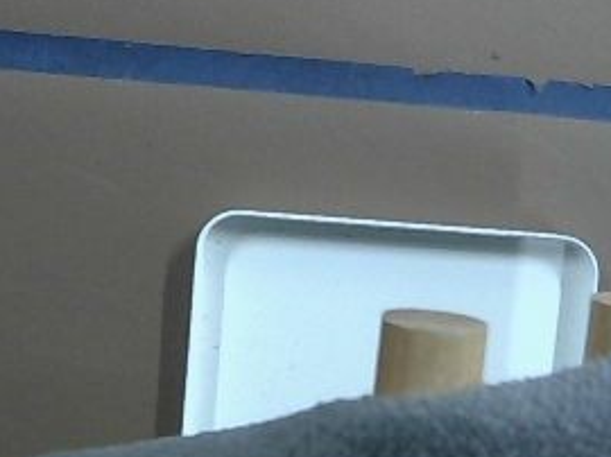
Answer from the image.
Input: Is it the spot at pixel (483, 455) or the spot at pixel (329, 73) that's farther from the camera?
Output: spot at pixel (329, 73)
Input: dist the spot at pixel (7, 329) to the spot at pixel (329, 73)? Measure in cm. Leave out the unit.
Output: 10.5
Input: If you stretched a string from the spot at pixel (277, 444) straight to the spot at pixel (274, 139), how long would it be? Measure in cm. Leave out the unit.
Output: 11.8
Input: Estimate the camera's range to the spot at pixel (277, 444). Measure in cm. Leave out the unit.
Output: 16.9
